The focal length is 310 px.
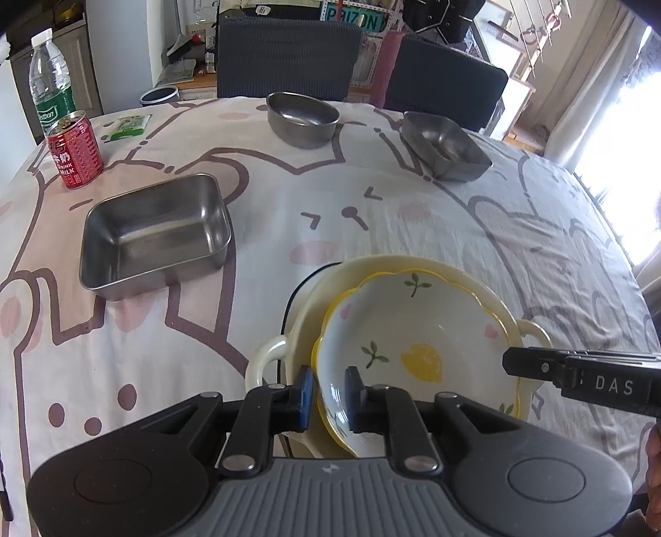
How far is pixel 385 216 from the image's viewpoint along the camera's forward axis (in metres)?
0.334

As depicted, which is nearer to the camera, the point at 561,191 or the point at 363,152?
the point at 363,152

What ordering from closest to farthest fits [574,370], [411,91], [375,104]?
[574,370] → [411,91] → [375,104]

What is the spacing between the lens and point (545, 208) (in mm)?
432

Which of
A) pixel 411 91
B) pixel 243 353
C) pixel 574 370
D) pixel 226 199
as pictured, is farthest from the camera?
pixel 411 91

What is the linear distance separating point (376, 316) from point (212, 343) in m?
0.129

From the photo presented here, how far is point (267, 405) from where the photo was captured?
3.41 inches

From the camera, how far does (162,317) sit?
232 millimetres

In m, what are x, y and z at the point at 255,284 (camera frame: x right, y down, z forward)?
(-0.064, -0.015, 0.264)

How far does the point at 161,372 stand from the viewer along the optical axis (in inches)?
8.28

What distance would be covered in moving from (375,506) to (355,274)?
6.42 inches

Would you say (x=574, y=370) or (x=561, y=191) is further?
(x=561, y=191)

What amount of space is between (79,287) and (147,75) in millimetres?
1974

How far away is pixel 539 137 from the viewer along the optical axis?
2101 millimetres

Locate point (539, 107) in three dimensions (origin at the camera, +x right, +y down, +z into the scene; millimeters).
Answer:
(2051, -1894, 2025)

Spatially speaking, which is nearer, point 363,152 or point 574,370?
point 574,370

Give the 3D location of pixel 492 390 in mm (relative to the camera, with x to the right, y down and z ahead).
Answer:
(111, 60, 183)

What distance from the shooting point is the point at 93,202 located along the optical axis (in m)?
0.277

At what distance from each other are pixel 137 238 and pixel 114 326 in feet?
0.320

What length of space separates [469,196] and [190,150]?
1.279ft

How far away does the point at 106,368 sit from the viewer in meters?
0.200

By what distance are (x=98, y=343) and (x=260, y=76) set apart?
0.794 m

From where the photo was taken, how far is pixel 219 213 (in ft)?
0.871
